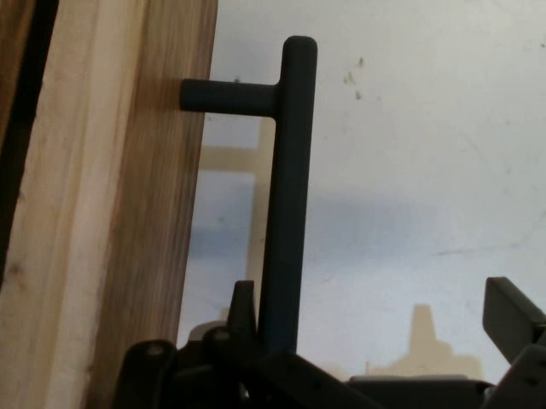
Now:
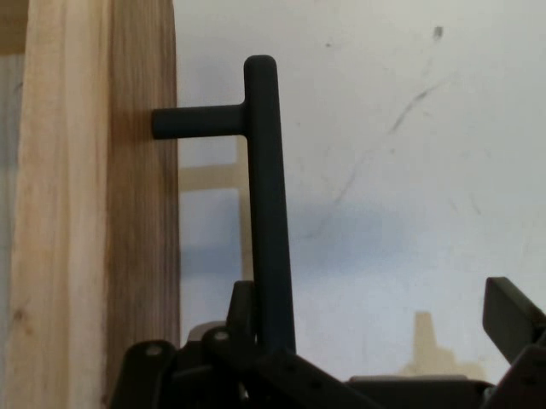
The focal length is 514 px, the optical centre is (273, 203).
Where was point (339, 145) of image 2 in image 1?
out of view
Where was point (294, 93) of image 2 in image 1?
[505, 89]
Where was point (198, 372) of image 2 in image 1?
on the gripper
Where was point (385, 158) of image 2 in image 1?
out of view
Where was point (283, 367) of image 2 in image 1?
on the gripper
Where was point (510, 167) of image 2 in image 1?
out of view
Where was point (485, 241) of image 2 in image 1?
out of view
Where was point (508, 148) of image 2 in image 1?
out of view
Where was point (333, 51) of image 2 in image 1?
out of view
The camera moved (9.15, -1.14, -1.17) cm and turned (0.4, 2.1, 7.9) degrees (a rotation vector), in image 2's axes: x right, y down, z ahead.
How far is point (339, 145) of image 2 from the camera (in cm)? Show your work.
Same point in image 1: out of view, so can't triangulate
Depth ≈ 28.5 cm
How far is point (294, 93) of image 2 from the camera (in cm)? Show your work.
Same point in image 1: (505, 89)
Lens distortion: small
Without the rotation = (505, 89) rotated by (-0.4, -2.1, -7.9) degrees = (465, 65)
Parallax in x = 465 - 294 = 171 px
Pixels from centre = 465 - 273 = 192 px
Depth = (focal length * move right - pixels from centre * move ahead) / parallax = (514 * 9.15 - 192 * (-1.17)) / 171 = (4703.1 - (-224.64)) / 171 = 4927.74 / 171 = 28.8 cm
